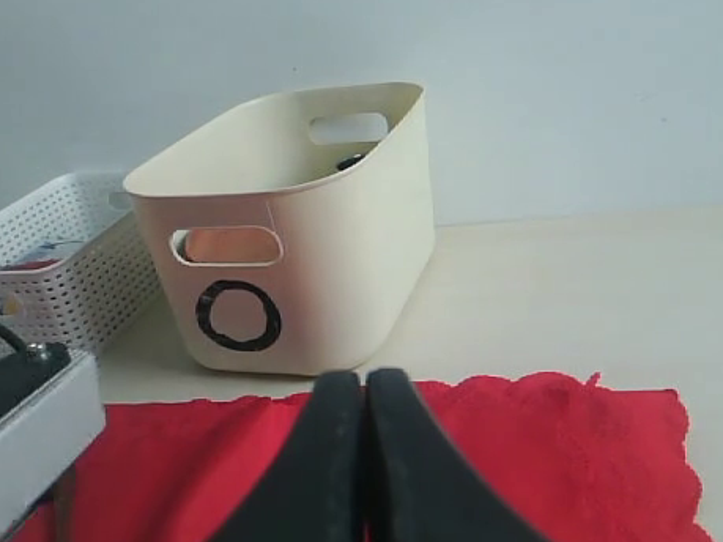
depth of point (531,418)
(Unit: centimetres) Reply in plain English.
Roughly 42.7 cm from the viewpoint.

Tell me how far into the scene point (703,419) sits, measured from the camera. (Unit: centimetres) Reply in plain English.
42.8 cm from the camera.

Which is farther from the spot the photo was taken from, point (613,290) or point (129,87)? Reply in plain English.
Point (129,87), I'd say.

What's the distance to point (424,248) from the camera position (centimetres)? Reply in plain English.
The camera is 62.6 cm from point (424,248).

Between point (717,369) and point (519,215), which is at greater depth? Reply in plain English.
It would be point (519,215).

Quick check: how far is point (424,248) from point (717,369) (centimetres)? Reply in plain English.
It comes to 23.8 cm.

